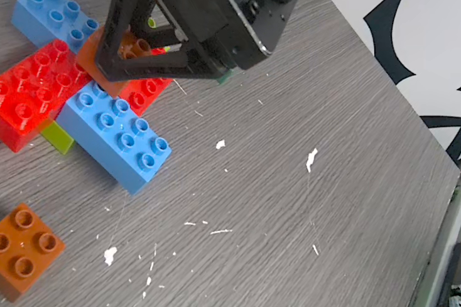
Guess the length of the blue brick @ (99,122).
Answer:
It measures roughly 6.2 cm.
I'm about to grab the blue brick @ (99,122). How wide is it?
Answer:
Approximately 3.5 cm.
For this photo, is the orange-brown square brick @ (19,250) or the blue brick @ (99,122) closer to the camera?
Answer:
The orange-brown square brick is in front.
